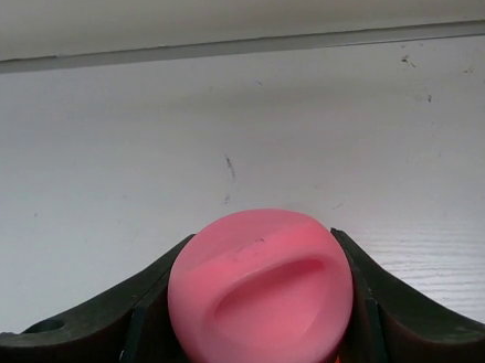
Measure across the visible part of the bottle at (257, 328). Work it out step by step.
Physical size ≈ 3.8 cm
Edge pixels: (174, 328), (345, 328)
Size in pixels = 345 − 174 = 171 px
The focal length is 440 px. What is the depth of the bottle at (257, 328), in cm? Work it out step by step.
Depth = focal length × physical size ÷ size in pixels = 440 × 3.8 ÷ 171 = 9.8 cm
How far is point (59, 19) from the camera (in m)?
0.432
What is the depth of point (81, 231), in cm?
37.4
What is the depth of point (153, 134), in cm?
40.0
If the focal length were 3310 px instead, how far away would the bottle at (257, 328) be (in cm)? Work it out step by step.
Depth = focal length × physical size ÷ size in pixels = 3310 × 3.8 ÷ 171 = 73.6 cm
